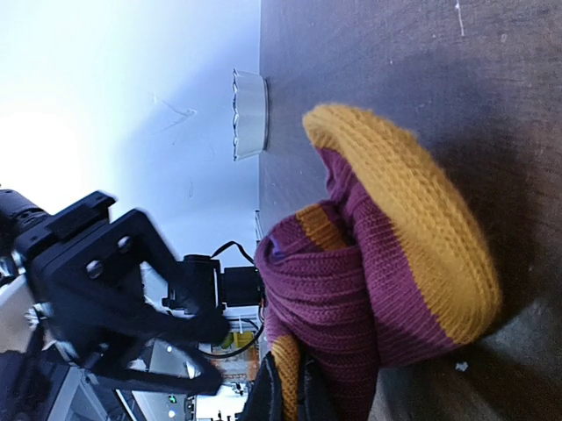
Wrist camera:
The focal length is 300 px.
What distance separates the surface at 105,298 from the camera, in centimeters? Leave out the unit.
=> 9.9
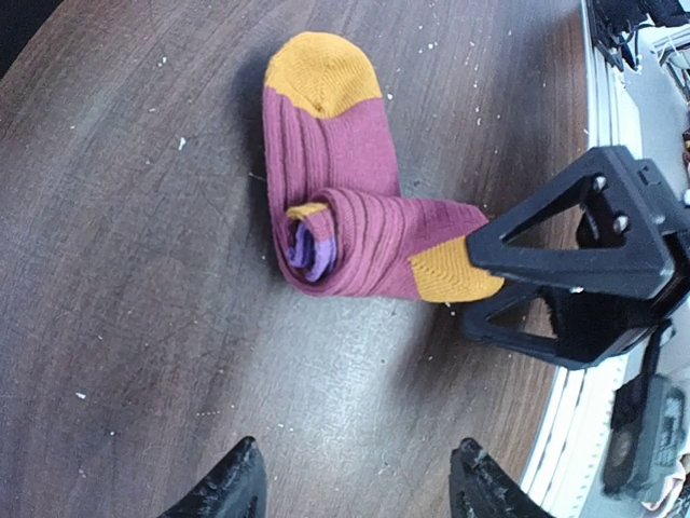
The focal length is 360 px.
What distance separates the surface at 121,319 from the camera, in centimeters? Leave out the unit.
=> 13.2
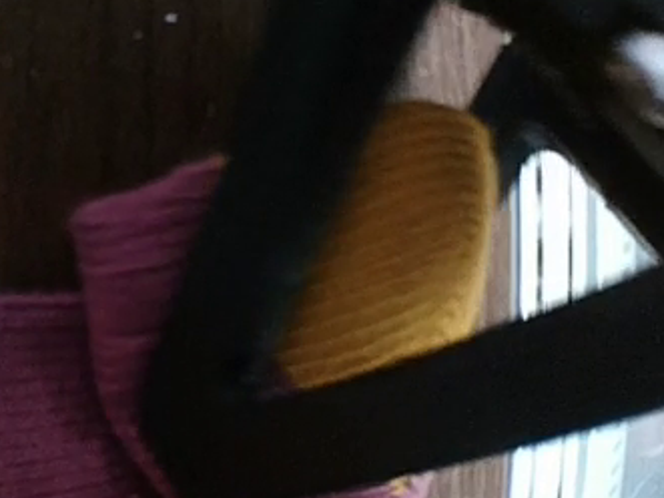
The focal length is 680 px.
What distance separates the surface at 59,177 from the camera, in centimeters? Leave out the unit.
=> 7.6
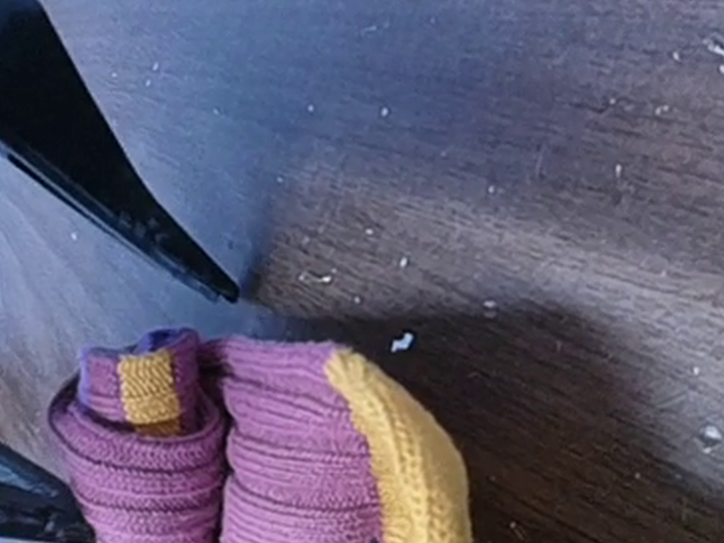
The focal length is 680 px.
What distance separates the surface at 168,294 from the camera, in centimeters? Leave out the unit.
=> 17.5
